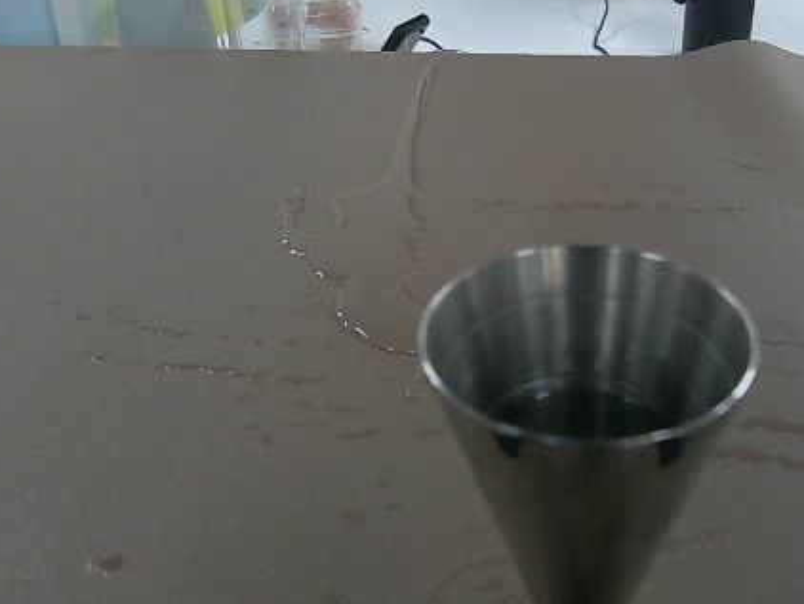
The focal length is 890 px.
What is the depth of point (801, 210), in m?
0.411
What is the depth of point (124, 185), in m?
0.434
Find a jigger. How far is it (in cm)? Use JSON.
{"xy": [587, 366], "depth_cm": 14.7}
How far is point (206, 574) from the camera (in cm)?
22.9
